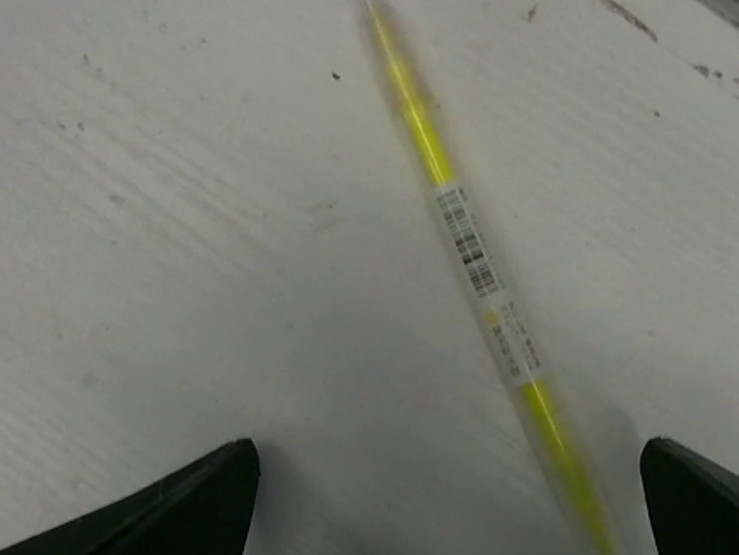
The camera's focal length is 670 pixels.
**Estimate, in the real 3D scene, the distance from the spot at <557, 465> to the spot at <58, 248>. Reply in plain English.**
Straight-line distance, the spot at <557, 465> to the spot at <58, 248>: 12.5 centimetres.

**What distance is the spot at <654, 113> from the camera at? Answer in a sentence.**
The estimated depth of the spot at <654, 113> from the camera is 15.7 centimetres.

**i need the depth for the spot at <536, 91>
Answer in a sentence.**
The camera sees the spot at <536, 91> at a depth of 15.9 centimetres.

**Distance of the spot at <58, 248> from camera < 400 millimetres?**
yes

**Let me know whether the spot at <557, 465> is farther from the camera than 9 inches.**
no

